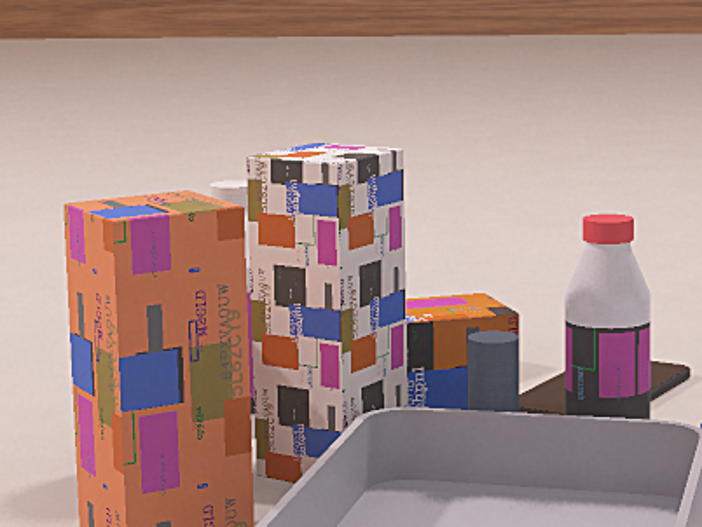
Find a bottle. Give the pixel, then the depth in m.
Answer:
(608, 325), 1.095 m

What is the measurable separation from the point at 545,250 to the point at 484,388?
2.403 feet

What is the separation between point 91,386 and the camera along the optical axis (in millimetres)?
978

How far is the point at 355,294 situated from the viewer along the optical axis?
42.50 inches

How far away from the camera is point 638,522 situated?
1023 millimetres

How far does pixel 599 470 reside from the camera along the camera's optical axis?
107.4 centimetres

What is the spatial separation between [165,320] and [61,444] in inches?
11.07

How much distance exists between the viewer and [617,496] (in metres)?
1.067

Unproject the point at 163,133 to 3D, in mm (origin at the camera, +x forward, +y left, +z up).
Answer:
(2769, 280, 194)

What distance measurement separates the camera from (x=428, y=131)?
107.02 inches

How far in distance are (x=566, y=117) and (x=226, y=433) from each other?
1.934m

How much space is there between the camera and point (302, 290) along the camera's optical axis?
1082 millimetres

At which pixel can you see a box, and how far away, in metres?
(159, 377), 0.953 metres

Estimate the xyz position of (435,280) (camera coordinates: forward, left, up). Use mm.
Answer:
(1682, -76, -15)

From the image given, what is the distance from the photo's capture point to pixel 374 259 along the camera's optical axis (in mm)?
1093
